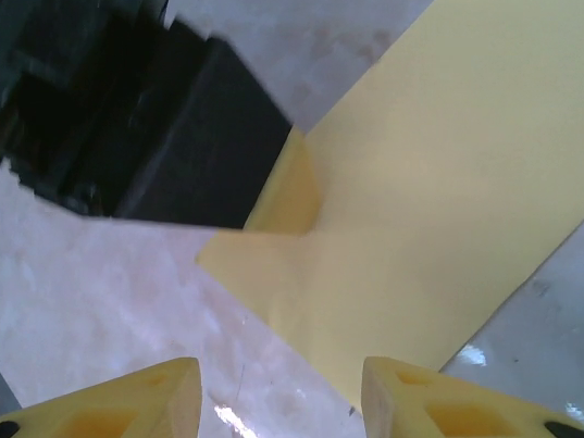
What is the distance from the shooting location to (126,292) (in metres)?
0.237

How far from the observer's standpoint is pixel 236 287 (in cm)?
20.9

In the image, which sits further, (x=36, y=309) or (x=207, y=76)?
(x=36, y=309)

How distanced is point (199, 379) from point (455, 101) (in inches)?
6.39

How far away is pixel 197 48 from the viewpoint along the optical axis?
0.106 meters

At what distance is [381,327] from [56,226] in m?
0.224

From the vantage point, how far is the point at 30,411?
0.067 m

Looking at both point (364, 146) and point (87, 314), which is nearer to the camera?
point (364, 146)

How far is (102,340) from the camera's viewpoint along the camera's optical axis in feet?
0.765

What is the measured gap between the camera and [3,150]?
81 mm

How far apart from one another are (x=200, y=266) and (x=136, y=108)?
0.424 ft

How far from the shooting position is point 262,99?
120 millimetres

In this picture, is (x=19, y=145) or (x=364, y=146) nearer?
(x=19, y=145)

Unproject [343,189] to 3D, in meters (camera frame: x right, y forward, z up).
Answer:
(0.024, 0.202, 0.014)

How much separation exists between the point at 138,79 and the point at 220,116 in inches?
0.86

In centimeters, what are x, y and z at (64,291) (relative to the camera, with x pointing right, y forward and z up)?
(-14.0, 25.8, -4.5)

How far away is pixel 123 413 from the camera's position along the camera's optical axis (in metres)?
0.069

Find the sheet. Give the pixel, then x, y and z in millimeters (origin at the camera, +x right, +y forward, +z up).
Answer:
[454,169], at (69, 184, 21)
